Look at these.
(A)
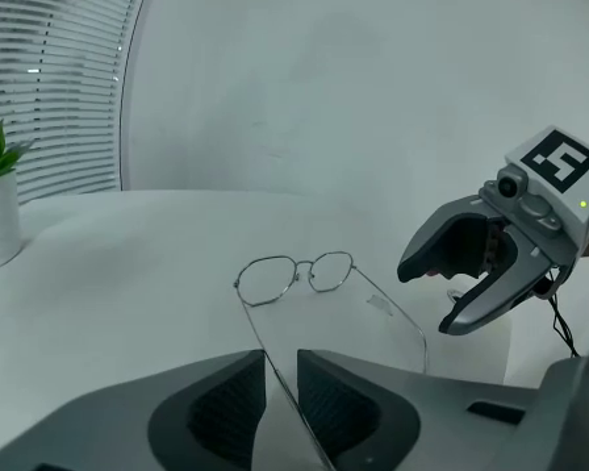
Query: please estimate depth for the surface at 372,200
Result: approximately 674 mm
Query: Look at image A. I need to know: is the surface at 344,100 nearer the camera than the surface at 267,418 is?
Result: no
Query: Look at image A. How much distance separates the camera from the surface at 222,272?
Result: approximately 207 mm
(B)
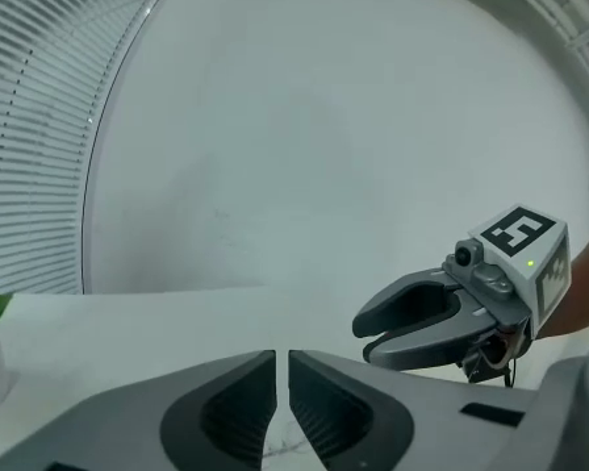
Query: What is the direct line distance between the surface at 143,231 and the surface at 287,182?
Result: approximately 594 mm
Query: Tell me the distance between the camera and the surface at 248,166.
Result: approximately 722 mm
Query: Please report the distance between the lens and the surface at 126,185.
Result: approximately 549 mm
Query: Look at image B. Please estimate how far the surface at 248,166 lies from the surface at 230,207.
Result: approximately 170 mm
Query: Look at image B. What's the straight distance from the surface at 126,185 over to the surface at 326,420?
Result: approximately 800 mm
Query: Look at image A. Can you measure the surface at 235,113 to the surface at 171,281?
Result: approximately 738 mm
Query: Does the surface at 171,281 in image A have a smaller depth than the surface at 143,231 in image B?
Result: yes
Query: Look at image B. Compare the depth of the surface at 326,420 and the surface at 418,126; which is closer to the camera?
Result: the surface at 326,420
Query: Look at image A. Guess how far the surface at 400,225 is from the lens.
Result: approximately 670 mm
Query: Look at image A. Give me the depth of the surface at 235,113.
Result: approximately 689 mm
